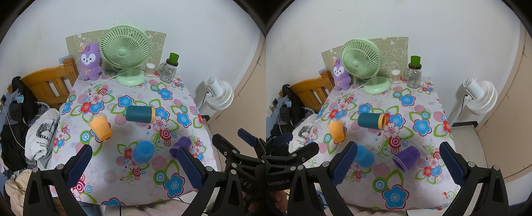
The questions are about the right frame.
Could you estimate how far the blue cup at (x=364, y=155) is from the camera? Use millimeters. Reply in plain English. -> From the lens, the blue cup at (x=364, y=155) is about 272 millimeters away.
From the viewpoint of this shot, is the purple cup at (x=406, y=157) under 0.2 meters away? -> No.
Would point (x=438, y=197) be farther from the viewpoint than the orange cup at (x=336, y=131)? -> No.
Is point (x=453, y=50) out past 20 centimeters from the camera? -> Yes.
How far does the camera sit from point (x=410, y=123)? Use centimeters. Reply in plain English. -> From where the picture was taken, point (x=410, y=123) is about 43.7 centimeters away.
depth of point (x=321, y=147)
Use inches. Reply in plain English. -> The camera is separated from point (x=321, y=147) by 14.1 inches.
